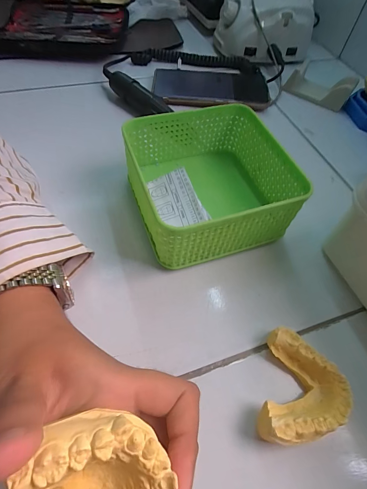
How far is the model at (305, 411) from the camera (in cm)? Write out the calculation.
Edge pixels: (288, 328), (288, 444)
True span: about 7.8 cm
Apparent span = 444 - 328 = 116 px
Focal length: about 280 px
Distance from the camera = focal length * true span / apparent span = 280 * 7.8 / 116 = 18.8 cm
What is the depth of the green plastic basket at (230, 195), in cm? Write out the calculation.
Edge pixels: (145, 228), (309, 180)
True span: about 15.8 cm
Apparent span = sqrt((309 - 145)^2 + (228 - 180)^2) = 171 px
Distance from the camera = focal length * true span / apparent span = 280 * 15.8 / 171 = 25.9 cm
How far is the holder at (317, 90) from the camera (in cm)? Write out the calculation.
Edge pixels: (294, 69), (345, 103)
True span: about 8.9 cm
Apparent span = sqrt((345 - 294)^2 + (103 - 69)^2) = 61 px
Distance from the camera = focal length * true span / apparent span = 280 * 8.9 / 61 = 40.9 cm
